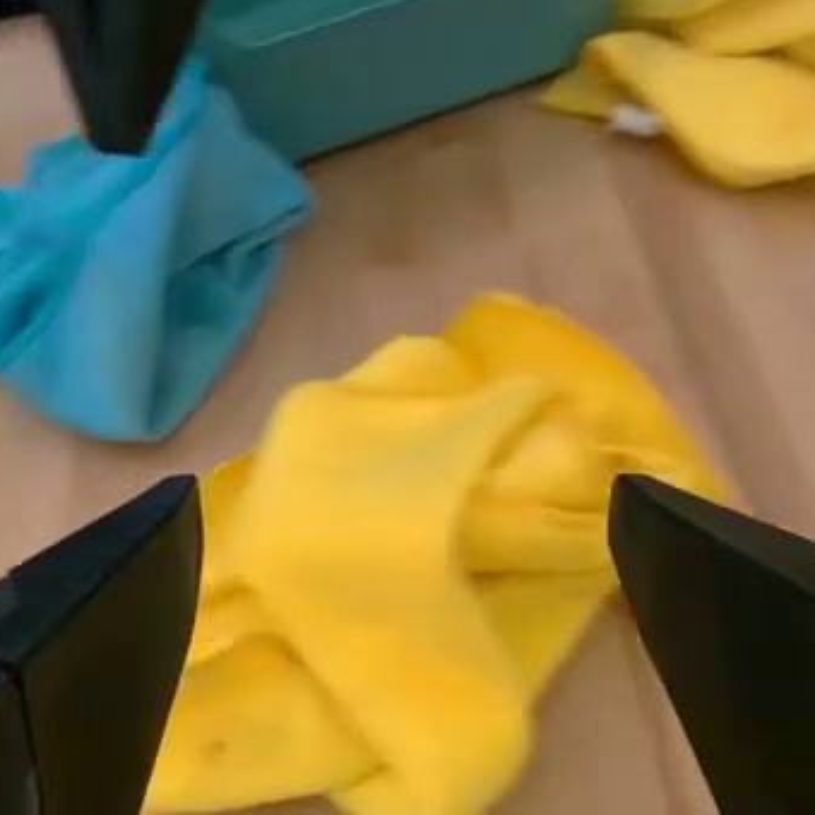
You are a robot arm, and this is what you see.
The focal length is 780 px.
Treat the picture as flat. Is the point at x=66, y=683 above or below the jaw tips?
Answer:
The point at x=66, y=683 appears below the jaw tips in the picture.
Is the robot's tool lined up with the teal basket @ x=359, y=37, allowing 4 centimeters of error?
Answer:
No.
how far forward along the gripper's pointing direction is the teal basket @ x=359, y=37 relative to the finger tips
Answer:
About 283 millimeters.
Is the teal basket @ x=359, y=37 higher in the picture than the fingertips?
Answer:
Yes.
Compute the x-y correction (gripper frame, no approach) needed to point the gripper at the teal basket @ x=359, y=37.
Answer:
Left 1 millimeter, up 86 millimeters.
